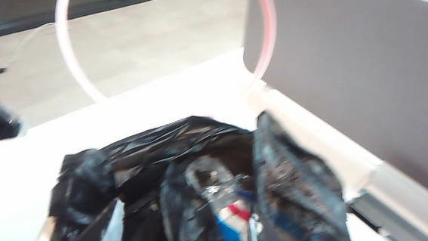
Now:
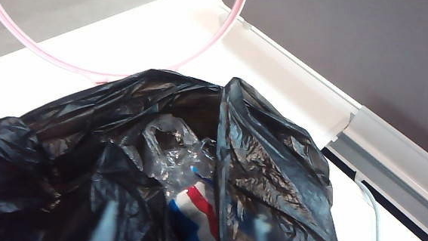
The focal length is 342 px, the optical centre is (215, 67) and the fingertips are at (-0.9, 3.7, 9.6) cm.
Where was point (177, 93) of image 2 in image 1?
[215, 135]
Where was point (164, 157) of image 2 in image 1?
[204, 190]
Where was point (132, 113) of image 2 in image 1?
[178, 152]
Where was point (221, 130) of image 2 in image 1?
[256, 148]
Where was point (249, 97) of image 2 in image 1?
[276, 128]
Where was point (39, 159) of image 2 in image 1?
[111, 183]
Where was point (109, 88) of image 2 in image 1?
[161, 130]
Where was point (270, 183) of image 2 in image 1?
[296, 187]
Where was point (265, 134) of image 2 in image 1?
[290, 155]
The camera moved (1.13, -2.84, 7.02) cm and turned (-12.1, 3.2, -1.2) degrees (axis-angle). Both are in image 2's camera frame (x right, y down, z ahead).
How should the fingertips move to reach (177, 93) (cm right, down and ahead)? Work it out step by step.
Same point in image 1: (215, 135)
Lens distortion: small
Without the rotation = (215, 135) rotated by (12.1, -3.2, 1.2) degrees = (195, 62)
Disparity in y = 62 - 93 = -31 px
Pixels from centre = 62 - 67 = -5 px
Depth = (focal length * move down - pixels from centre * move ahead) / disparity = (342 * (-2.84) - (-5) * 7.02) / (-31) = (-971.28 - (-35.1)) / (-31) = -936.18 / (-31) = 30.2 cm
Right of the camera = (x - centre x) * depth / focal length = (177 - 215) * 30.2 / 342 = -3.4 cm
Down from the camera = (y - centre y) * depth / focal length = (93 - 67) * 30.2 / 342 = 2.3 cm
From the fingertips = (right, down, depth) - fingertips = (-3.4, 2.3, 30.2) - (-0.9, 3.7, 9.6) = (-2.5, -1.4, 20.6) cm
Between the fingers? no
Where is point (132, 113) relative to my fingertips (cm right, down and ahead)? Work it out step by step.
Same point in image 1: (178, 152)
Lens distortion: small
Without the rotation = (178, 152) rotated by (12.1, -3.2, 1.2) degrees = (159, 77)
Disparity in y = 77 - 113 = -36 px
Pixels from centre = 77 - 67 = 10 px
Depth = (focal length * move down - pixels from centre * move ahead) / disparity = (342 * (-2.84) - 10 * 7.02) / (-36) = (-971.28 - 70.2) / (-36) = -1041.48 / (-36) = 28.9 cm
Right of the camera = (x - centre x) * depth / focal length = (132 - 215) * 28.9 / 342 = -7.0 cm
Down from the camera = (y - centre y) * depth / focal length = (113 - 67) * 28.9 / 342 = 3.9 cm
From the fingertips = (right, down, depth) - fingertips = (-7.0, 3.9, 28.9) - (-0.9, 3.7, 9.6) = (-6.1, 0.2, 19.3) cm
Between the fingers? no
